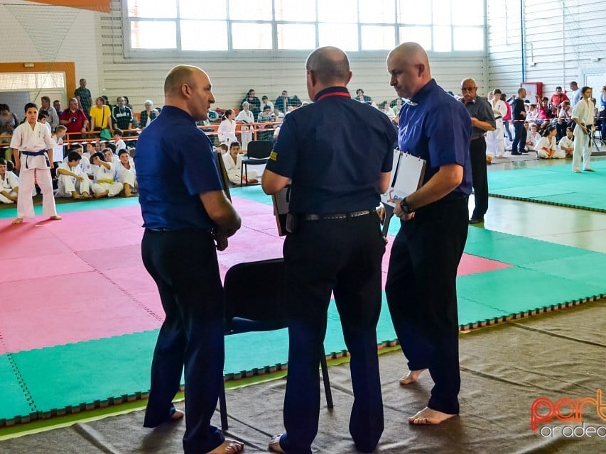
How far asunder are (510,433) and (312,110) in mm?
1764

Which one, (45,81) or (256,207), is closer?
(256,207)

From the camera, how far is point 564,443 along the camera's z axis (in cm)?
312

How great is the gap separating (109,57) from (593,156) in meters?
13.3

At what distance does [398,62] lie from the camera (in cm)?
339

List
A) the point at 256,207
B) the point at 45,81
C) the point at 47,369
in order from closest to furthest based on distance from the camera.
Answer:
1. the point at 47,369
2. the point at 256,207
3. the point at 45,81

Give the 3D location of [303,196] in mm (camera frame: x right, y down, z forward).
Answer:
(3, -130, 2977)

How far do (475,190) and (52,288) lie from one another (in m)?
5.20

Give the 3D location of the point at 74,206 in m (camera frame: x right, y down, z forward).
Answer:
(-3.95, -0.36, 12.00)

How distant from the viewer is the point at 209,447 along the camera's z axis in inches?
122

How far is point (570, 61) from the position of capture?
2300 cm

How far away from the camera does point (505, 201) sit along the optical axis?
10893 millimetres

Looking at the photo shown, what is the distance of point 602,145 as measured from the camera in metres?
19.5

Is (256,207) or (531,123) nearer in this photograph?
(256,207)

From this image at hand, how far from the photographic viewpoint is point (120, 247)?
8116 mm

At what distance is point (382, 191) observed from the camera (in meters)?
3.21

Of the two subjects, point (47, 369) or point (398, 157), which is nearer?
point (398, 157)

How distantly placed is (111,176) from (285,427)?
10.9 meters

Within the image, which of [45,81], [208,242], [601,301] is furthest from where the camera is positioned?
[45,81]

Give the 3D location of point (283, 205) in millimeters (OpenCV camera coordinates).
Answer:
(-87, -98, 3149)

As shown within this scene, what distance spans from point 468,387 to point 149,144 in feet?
7.09

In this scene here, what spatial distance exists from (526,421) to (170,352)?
5.78ft

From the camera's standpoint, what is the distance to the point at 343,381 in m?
3.97
